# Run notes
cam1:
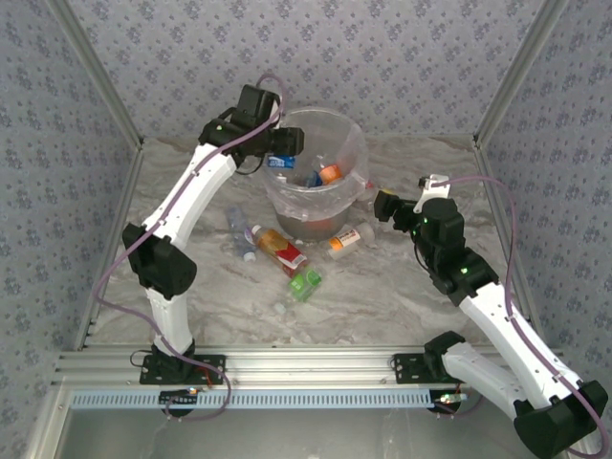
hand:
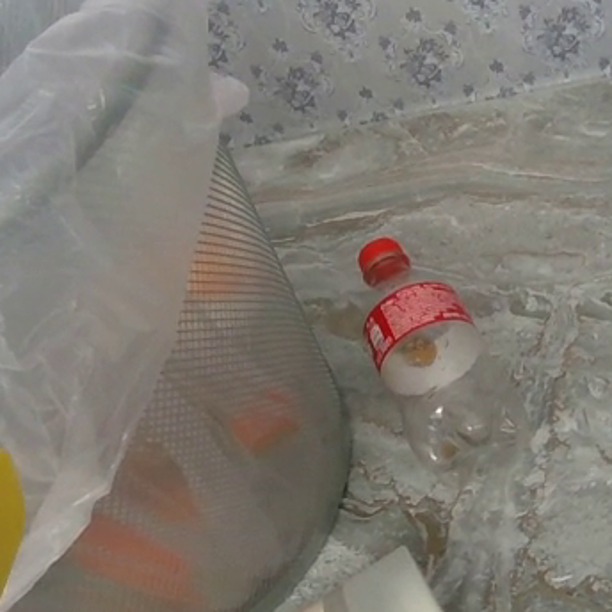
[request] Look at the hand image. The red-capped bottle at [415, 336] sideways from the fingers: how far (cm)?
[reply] right by 3.3
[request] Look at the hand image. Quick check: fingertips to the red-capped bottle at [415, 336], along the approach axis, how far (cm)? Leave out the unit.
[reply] 24.8
